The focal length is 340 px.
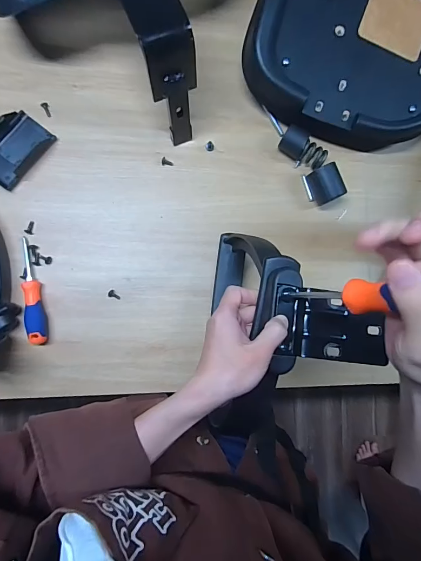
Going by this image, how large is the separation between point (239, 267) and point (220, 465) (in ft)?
1.018

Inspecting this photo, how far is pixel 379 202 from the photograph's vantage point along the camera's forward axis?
679mm

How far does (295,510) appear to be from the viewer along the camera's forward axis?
37.8cm

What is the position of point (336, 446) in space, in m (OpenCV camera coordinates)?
(0.546, 0.720, 1.456)

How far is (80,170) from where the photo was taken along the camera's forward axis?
0.619 metres

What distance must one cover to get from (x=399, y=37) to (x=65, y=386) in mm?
884

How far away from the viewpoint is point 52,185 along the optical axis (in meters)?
0.614

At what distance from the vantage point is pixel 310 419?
1.446m

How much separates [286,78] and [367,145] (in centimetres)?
21.3

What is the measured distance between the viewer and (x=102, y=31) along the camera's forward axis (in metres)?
0.652

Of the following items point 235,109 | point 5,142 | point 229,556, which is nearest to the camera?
point 229,556

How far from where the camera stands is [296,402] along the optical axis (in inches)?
56.54

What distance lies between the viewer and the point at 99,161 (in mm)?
624

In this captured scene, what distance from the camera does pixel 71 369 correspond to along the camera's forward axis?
0.597m

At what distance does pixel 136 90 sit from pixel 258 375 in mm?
589

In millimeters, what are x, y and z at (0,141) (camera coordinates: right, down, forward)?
(-371, -245, 601)

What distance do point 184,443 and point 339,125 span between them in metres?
0.595

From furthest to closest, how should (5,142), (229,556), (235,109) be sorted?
(235,109) > (5,142) > (229,556)

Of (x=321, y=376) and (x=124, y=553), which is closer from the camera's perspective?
(x=124, y=553)

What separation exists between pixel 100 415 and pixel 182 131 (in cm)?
49.3

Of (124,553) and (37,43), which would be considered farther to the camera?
(37,43)

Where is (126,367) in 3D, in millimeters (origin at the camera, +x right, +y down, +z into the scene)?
(-150, 157, 609)
